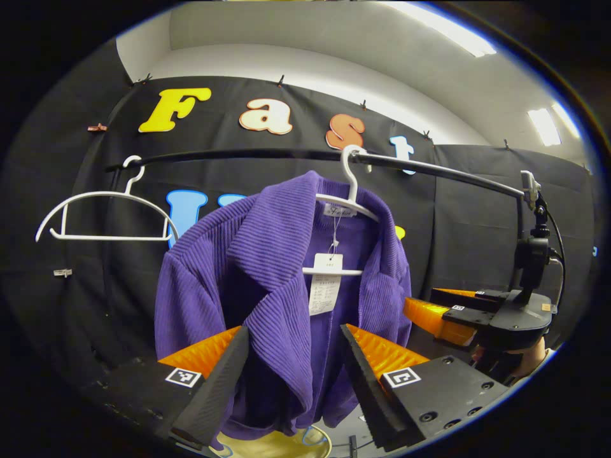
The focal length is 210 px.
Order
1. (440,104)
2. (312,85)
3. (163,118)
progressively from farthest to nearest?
(440,104) > (312,85) > (163,118)

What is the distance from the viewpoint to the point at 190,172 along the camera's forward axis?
0.65 meters

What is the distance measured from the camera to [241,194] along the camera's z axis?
71.3cm

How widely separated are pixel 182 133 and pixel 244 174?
36.2 cm

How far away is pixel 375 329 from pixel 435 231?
3.027 ft

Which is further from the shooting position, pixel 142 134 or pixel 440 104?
pixel 440 104

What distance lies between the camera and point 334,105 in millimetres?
888

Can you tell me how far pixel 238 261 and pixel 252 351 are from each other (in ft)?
0.27

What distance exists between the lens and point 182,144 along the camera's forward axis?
25.36 inches

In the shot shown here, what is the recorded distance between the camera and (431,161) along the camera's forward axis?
995mm

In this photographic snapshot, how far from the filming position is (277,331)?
0.14 m

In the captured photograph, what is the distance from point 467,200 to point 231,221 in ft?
3.92

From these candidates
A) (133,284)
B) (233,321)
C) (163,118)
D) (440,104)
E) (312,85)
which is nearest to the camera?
(233,321)

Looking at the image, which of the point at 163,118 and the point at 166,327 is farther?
the point at 163,118

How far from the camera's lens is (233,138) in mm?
721

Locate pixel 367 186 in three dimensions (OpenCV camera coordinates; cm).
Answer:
(28.2, -21.6, 87.3)

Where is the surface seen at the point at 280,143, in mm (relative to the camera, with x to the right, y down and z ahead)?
(-102, -412, 788)

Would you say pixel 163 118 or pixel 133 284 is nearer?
pixel 133 284

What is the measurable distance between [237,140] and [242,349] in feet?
2.72

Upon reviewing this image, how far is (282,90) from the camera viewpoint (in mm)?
820

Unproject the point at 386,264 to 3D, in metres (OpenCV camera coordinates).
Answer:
(0.111, 0.055, 0.260)

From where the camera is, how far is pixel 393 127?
97.2 centimetres

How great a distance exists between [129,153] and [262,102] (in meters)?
0.66
